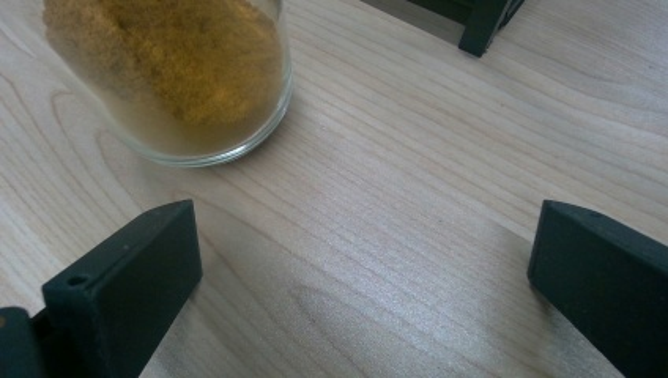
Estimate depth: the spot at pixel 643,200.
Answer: Approximately 13.5 centimeters
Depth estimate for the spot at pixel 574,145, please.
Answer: Approximately 14.7 centimeters
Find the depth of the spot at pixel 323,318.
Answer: Approximately 11.4 centimeters
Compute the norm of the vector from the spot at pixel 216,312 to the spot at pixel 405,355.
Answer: Approximately 6.4 centimeters
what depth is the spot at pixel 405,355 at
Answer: Approximately 10.9 centimeters
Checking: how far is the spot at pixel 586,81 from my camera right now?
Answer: Approximately 16.4 centimeters
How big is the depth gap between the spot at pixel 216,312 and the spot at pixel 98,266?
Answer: Approximately 5.6 centimeters
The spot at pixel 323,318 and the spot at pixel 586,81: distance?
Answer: Approximately 16.6 centimeters
